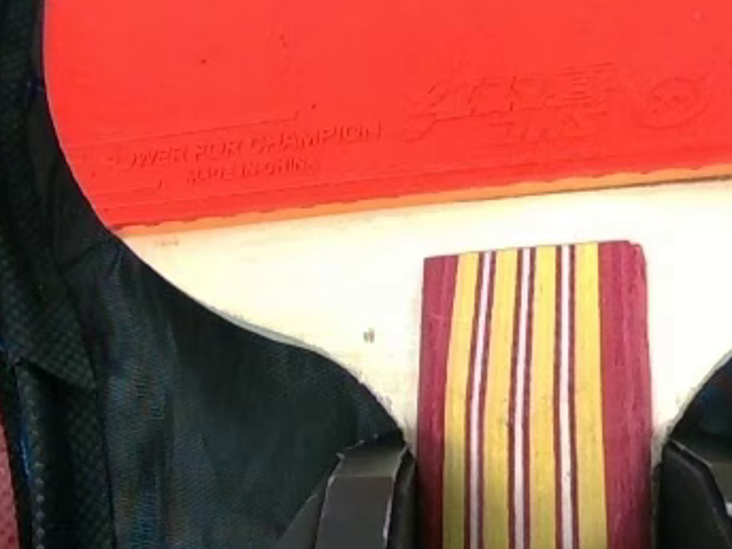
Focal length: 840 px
(1) Point column 469, row 247 is less than 6 inches from camera, true?
Solution: yes
(2) The table tennis paddle located at column 564, row 15 from point column 11, row 69, distance? Tell me briefly.
Solution: Close to 3.5 inches.
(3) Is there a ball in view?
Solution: No, there isn't.
(4) Figure out whether point column 11, row 69 or the table tennis paddle located at column 564, row 15 is nearer the camera. Answer in a sentence.
Solution: The table tennis paddle located at column 564, row 15 is in front.
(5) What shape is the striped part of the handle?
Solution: It looks like a long, straight rectangle.
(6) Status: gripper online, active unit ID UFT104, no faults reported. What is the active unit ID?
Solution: UFT104
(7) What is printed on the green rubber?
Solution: The rubber is actually red, and its raised lettering includes "POWER FOR CHAMPION" and "MADE IN CHINA".
